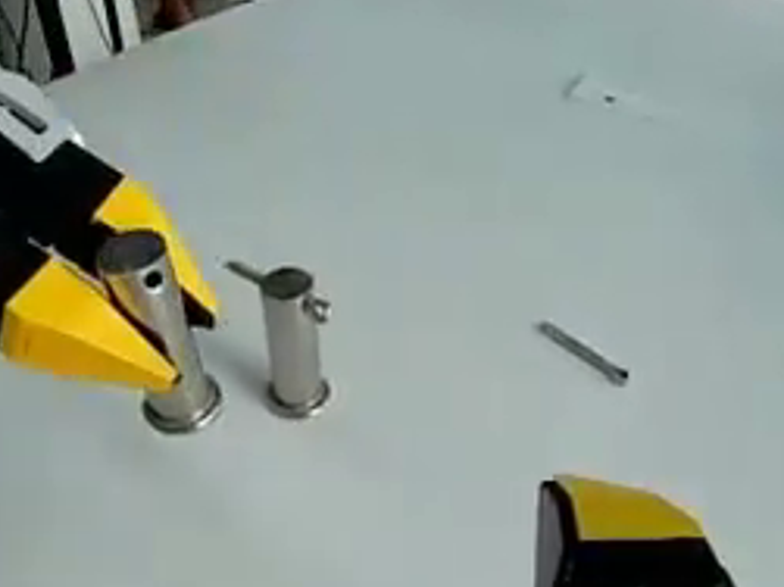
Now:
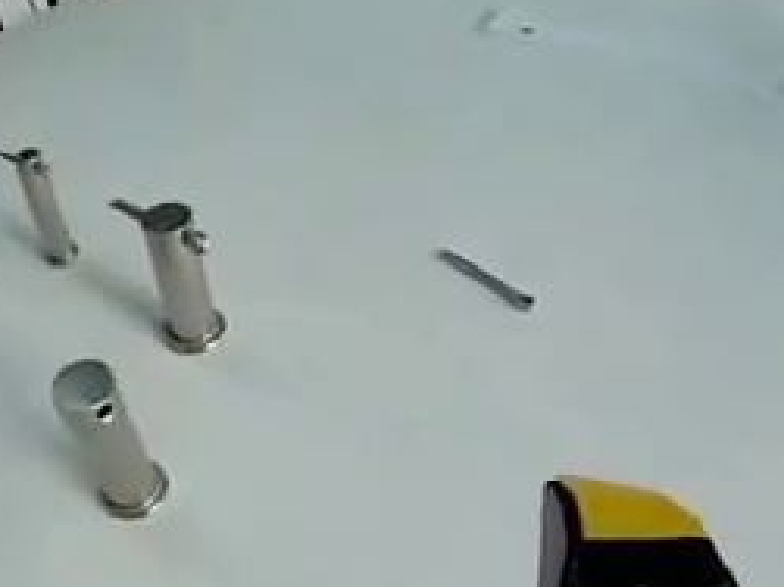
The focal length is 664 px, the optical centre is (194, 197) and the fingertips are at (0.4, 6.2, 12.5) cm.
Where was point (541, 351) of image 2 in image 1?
[631, 423]
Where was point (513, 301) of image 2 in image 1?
[610, 374]
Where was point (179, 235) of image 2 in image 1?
[299, 303]
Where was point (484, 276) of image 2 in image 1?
[582, 349]
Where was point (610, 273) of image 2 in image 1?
[694, 347]
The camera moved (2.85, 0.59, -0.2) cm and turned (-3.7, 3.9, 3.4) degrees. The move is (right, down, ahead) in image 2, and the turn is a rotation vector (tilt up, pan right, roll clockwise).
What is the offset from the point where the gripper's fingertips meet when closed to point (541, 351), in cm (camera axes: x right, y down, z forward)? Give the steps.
Match in image 1: (631, 423)
Lens distortion: too large to triangulate
Depth ≈ 23.6 cm
Right of the camera ≈ 13.9 cm
Down from the camera ≈ 6.2 cm
Offset = (right, down, depth) - fingertips = (13.9, 6.2, 23.6) - (0.4, 6.2, 12.5) = (13.5, 0.0, 11.1) cm
Would closing now pinch that exact spot? no
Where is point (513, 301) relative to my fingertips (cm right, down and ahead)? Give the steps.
Match in image 1: (610, 374)
Lens distortion: too large to triangulate
Depth ≈ 26.1 cm
Right of the camera ≈ 13.8 cm
Down from the camera ≈ 4.5 cm
Offset = (right, down, depth) - fingertips = (13.8, 4.5, 26.1) - (0.4, 6.2, 12.5) = (13.4, -1.7, 13.6) cm
Would closing now pinch that exact spot? no
